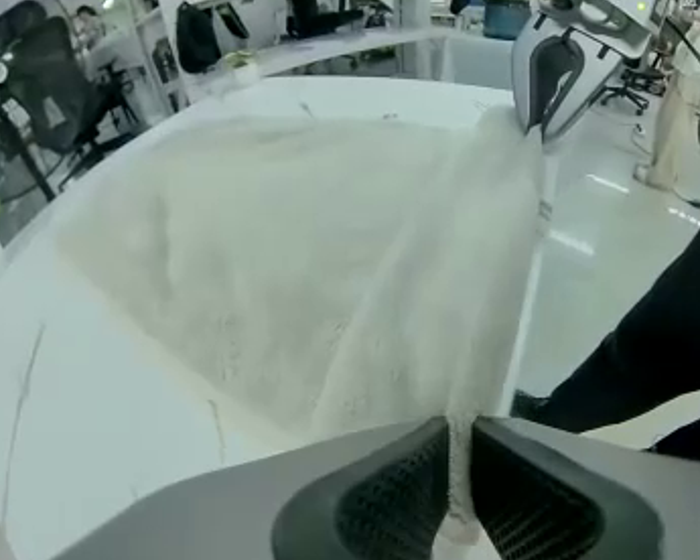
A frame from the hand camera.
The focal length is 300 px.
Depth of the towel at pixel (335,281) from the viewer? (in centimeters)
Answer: 18.2 cm
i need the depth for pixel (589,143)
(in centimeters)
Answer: 157.0 cm
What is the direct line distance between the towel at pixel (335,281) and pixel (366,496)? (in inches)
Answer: 5.0 in
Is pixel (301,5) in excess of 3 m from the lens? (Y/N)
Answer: N
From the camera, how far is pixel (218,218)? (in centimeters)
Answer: 26.1 cm
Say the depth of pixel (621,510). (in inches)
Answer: 1.4 in
